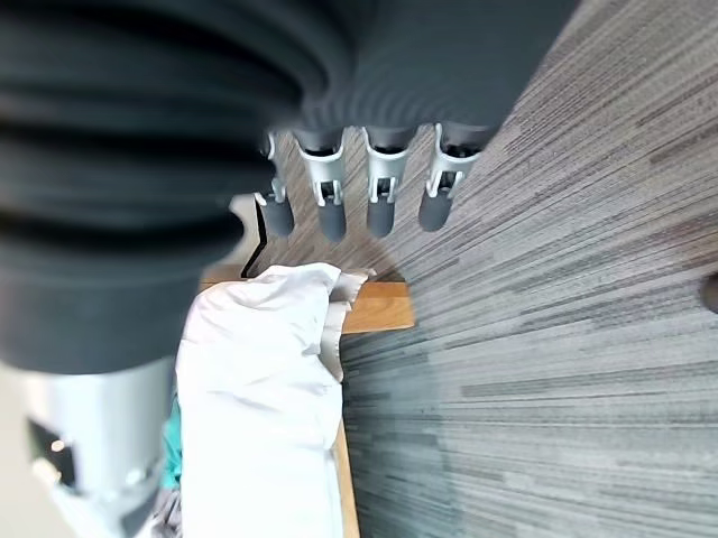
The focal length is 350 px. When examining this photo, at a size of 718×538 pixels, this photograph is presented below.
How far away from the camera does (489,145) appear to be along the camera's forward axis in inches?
27.87

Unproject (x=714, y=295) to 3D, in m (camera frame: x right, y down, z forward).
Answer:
(0.477, 0.012, 0.449)

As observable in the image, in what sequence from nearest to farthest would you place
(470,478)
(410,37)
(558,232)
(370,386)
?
(410,37) → (558,232) → (470,478) → (370,386)

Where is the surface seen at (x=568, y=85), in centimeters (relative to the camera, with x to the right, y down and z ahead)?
(37.2, -33.0, 58.3)

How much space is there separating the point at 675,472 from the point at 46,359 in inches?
28.67

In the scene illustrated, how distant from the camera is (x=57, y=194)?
0.054 m

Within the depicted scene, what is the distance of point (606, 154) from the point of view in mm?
546

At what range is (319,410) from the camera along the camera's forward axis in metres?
0.687

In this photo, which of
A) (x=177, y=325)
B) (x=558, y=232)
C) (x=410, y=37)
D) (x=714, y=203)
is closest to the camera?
(x=410, y=37)

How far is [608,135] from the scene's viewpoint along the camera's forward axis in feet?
1.777

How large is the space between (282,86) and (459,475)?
91.0 centimetres

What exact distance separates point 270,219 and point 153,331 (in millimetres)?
90

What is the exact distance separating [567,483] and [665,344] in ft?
0.950

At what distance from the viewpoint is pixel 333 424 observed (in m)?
0.697

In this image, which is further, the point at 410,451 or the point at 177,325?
the point at 410,451

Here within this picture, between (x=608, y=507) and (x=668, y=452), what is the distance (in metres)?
0.136

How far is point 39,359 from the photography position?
3.35 inches

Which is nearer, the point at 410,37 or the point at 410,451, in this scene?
the point at 410,37

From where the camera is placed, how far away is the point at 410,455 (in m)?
0.926

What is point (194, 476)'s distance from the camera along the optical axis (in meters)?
0.641

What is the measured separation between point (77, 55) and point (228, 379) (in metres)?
0.672

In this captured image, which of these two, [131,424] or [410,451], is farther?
[410,451]

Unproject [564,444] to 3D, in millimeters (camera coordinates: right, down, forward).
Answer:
(387, 275, 617)
